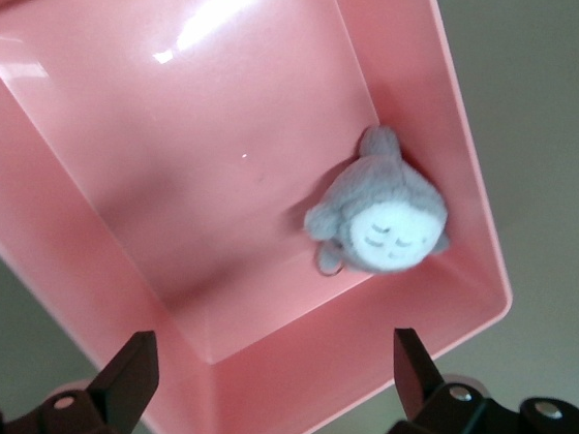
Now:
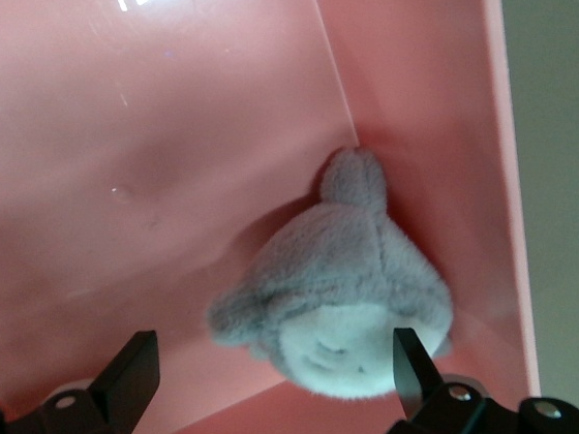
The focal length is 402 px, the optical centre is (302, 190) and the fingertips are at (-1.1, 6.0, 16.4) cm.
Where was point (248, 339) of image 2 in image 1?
[331, 234]
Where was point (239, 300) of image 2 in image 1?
[324, 211]
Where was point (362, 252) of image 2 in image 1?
[392, 175]
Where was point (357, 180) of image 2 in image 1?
[382, 141]
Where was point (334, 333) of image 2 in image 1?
[382, 218]
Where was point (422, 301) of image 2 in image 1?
[428, 201]
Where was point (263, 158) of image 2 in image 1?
[323, 134]
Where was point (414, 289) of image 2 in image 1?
[423, 195]
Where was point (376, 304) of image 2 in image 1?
[403, 201]
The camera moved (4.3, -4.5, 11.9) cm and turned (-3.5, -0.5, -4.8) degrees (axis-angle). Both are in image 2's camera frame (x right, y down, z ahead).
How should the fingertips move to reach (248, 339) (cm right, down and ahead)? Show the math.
Match in image 1: (331, 234)
Lens distortion: small
With the camera's turn undone = (331, 234) rotated by (3.5, 0.5, 4.8) degrees = (332, 212)
Shift in y = 212 - 339 = -127 px
Pixels from centre = 212 - 190 = 22 px
Depth = (focal length * move down - pixels from centre * move ahead) / shift = (402 * (-4.5) - 22 * 11.9) / (-127) = (-1809 - 261.8) / (-127) = -2070.8 / (-127) = 16.3 cm
Right of the camera = (x - centre x) * depth / focal length = (248 - 302) * 16.3 / 402 = -2.2 cm
Down from the camera = (y - centre y) * depth / focal length = (339 - 190) * 16.3 / 402 = 6.0 cm
From the fingertips = (right, down, depth) - fingertips = (-2.2, 6.0, 16.3) - (-1.1, 6.0, 16.4) = (-1.1, 0.0, -0.1) cm
If I closed now, would that point be between the fingertips? yes
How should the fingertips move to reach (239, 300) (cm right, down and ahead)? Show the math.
Match in image 1: (324, 211)
Lens distortion: small
With the camera's turn undone = (324, 211) rotated by (3.5, 0.5, 4.8) degrees = (327, 188)
Shift in y = 188 - 300 = -112 px
Pixels from centre = 188 - 190 = -2 px
Depth = (focal length * move down - pixels from centre * move ahead) / shift = (402 * (-4.5) - (-2) * 11.9) / (-112) = (-1809 - (-23.8)) / (-112) = -1785.2 / (-112) = 15.9 cm
Right of the camera = (x - centre x) * depth / focal length = (239 - 302) * 15.9 / 402 = -2.5 cm
Down from the camera = (y - centre y) * depth / focal length = (300 - 190) * 15.9 / 402 = 4.4 cm
From the fingertips = (right, down, depth) - fingertips = (-2.5, 4.4, 15.9) - (-1.1, 6.0, 16.4) = (-1.4, -1.6, -0.5) cm
If I closed now, would that point be between the fingertips? maybe
